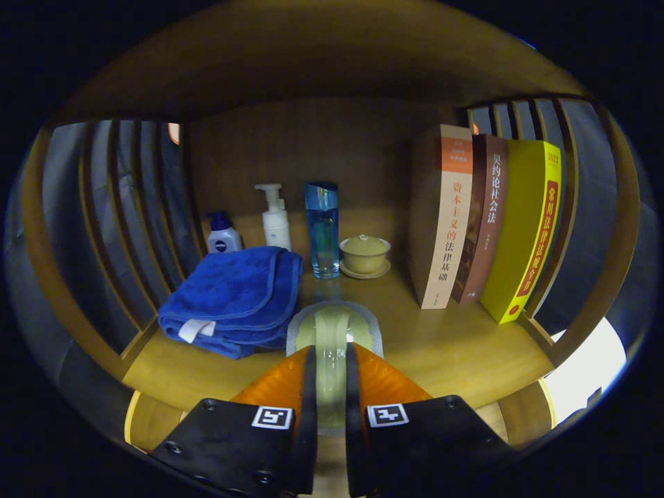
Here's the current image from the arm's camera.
Question: Which one is less deep in the scene, the folded blue towel at (234,297) or the saucer at (361,276)? Reply in plain English.
Answer: Comparing the folded blue towel at (234,297) with the saucer at (361,276), the nearer to the camera is the folded blue towel.

Question: How far back from the lens is the blue cap at (219,220)? Round it. Reply in plain English.
Answer: The range from the camera to the blue cap at (219,220) is 37 centimeters.

Question: Depth to the point at (491,249), please. Round it. Reply in plain English.
Answer: Looking through the camera, the point at (491,249) is about 25 centimeters away.

Question: How far does the camera sit from the wooden countertop at (454,346)? Round it. Reply in plain English.
Answer: The wooden countertop at (454,346) has a depth from the camera of 22 centimeters.

Question: Which sits in front relative to the camera, the point at (396,330) or the white pump bottle at (274,218)? Reply in plain English.
Answer: Of the point at (396,330) and the white pump bottle at (274,218), the shallower in depth is the point at (396,330).

